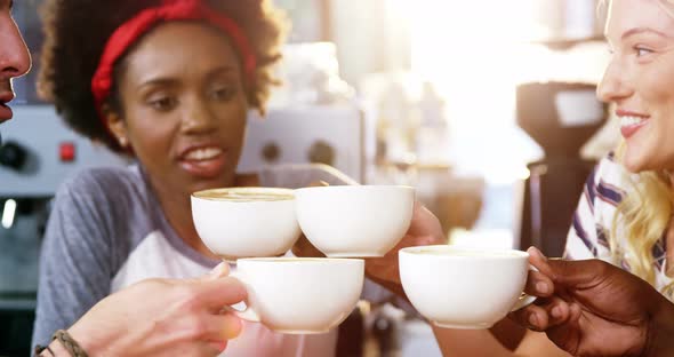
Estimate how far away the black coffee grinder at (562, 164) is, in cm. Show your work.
Opposite edges: (560, 82), (560, 256)
Real span ≈ 37.6 cm
Span in the image = 256 - 82 = 174 px
Focal length ≈ 800 px
Distance from the camera = focal length × real span / span in the image = 800 × 37.6 / 174 = 172.9 cm
